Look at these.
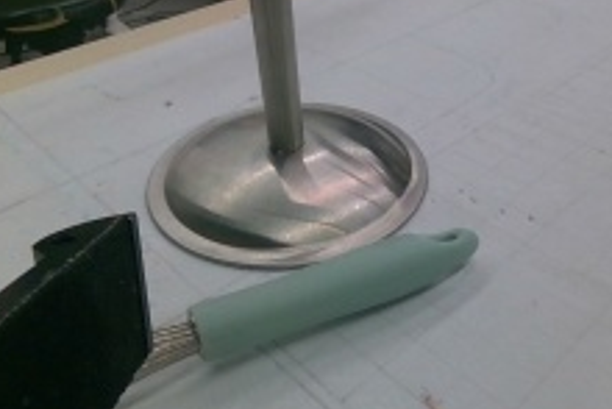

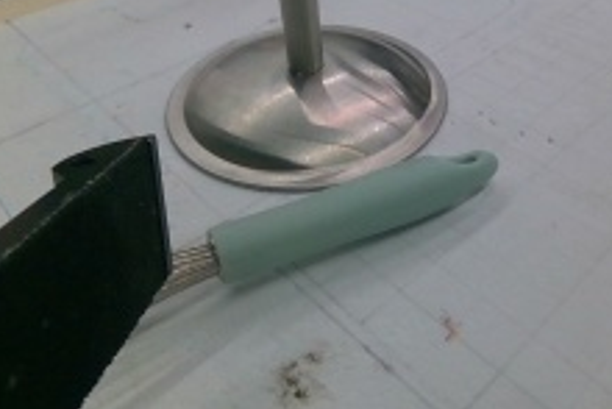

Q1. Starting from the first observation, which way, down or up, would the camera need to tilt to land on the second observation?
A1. Down

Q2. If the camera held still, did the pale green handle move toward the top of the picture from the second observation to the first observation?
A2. No

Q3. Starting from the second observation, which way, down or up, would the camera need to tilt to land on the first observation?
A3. Up

